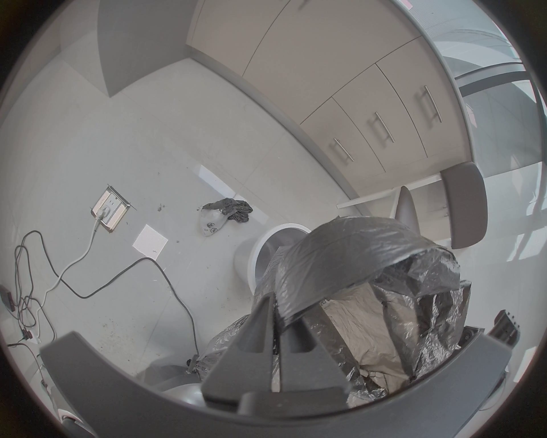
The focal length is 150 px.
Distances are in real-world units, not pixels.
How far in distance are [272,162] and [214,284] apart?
1.899 feet

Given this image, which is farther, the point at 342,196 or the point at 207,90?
the point at 342,196

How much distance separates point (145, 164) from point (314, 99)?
718mm

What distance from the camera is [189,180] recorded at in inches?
19.03

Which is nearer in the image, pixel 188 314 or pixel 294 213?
pixel 188 314

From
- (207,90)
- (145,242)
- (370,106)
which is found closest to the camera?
(145,242)

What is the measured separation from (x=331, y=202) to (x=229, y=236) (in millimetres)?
632

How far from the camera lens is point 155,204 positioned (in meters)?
0.41

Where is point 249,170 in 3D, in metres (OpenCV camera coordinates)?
(-0.104, -0.206, 0.613)

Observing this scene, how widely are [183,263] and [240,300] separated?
0.816ft

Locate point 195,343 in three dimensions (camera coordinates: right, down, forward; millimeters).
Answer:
(-284, 450, 393)

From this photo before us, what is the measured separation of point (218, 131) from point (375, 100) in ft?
2.15

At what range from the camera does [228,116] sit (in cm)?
59.4

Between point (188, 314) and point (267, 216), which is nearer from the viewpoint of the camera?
point (188, 314)

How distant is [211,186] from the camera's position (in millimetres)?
523

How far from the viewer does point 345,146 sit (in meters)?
0.64

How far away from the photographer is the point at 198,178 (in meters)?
0.50

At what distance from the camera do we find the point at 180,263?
0.43 m

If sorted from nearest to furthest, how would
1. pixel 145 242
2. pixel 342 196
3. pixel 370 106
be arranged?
pixel 145 242 < pixel 370 106 < pixel 342 196

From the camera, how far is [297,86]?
0.49 meters

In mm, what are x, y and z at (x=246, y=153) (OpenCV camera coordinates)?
(-120, -290, 617)

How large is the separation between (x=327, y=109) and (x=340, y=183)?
503 millimetres

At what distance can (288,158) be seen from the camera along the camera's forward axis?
0.74m
